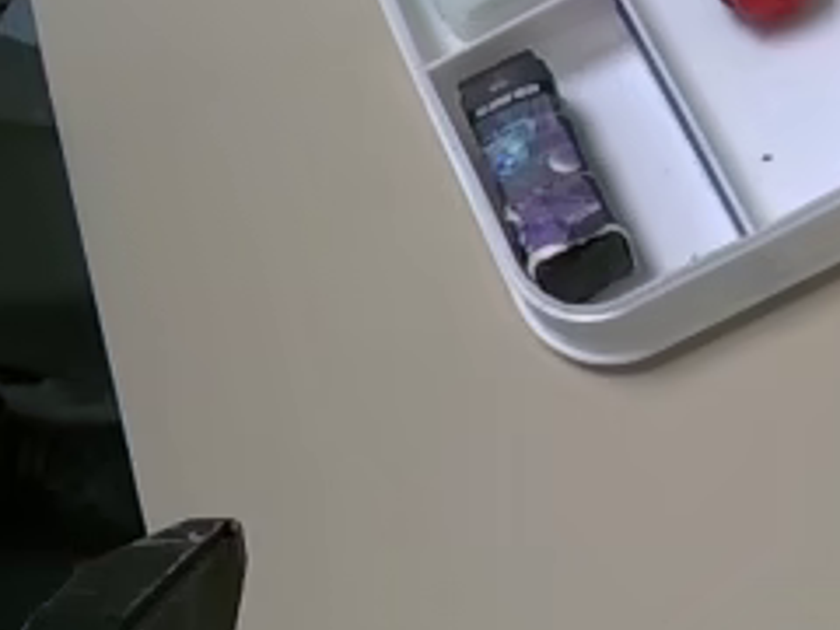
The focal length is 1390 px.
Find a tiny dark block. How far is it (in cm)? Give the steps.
Pixel: (544, 180)
Opposite edges: (495, 206), (586, 162)
Size in the image = sqrt((586 - 495)^2 + (206 - 162)^2) = 101 px
Physical size: about 1.7 cm
Distance from the camera = focal length * physical size / size in the image = 1390 * 1.7 / 101 = 23.4 cm
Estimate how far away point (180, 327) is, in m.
0.26
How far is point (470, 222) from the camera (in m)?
0.25
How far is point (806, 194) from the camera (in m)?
0.23
